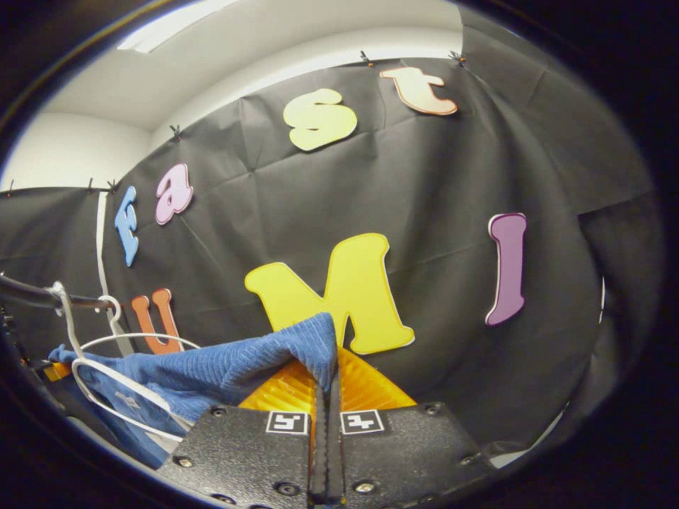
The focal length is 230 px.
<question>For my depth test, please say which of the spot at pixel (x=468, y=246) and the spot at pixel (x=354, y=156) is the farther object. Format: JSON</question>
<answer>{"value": "spot at pixel (x=354, y=156)"}</answer>
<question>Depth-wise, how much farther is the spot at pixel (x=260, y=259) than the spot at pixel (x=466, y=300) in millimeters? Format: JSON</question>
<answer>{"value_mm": 86}</answer>
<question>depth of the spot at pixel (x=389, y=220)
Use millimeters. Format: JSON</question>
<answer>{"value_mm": 471}</answer>
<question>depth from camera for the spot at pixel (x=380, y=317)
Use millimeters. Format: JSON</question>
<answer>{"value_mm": 458}</answer>
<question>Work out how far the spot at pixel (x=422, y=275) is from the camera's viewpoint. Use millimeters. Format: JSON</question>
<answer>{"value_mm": 453}</answer>
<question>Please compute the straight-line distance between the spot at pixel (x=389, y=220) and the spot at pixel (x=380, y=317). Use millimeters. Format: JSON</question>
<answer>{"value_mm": 234}</answer>
